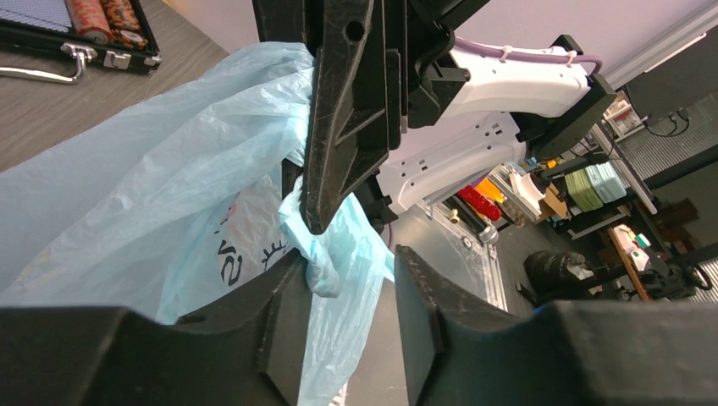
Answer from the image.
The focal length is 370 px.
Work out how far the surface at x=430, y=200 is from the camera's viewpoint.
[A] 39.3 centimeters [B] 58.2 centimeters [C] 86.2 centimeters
[C] 86.2 centimeters

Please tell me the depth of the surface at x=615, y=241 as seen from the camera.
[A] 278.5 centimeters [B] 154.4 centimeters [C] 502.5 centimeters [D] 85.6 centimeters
[A] 278.5 centimeters

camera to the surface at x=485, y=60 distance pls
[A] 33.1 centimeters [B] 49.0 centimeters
[A] 33.1 centimeters

